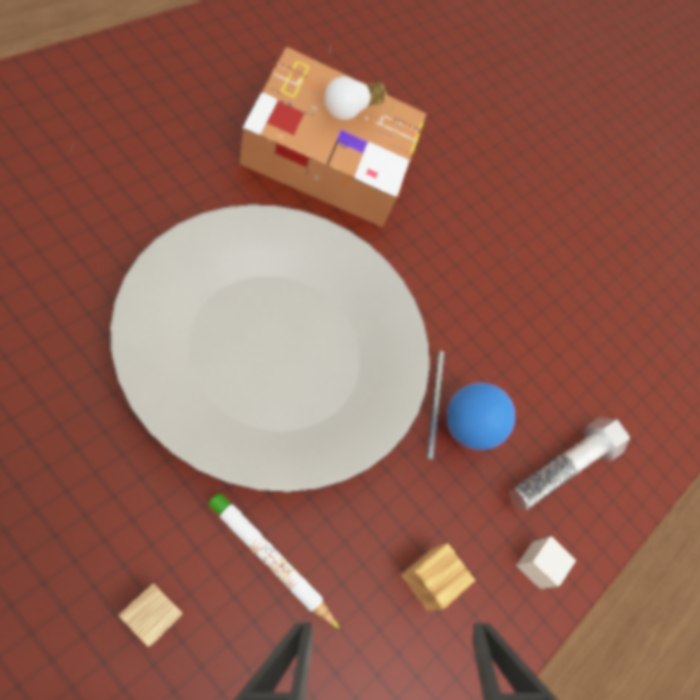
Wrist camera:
L/R of the block @ (437, 577) w.r.t. gripper	right
axial distance tip to the driver bit @ (435, 406)	27.9 cm
fingertips → the cube @ (546, 563)	27.0 cm
the pen @ (271, 557) sideways correction	6.1 cm to the left
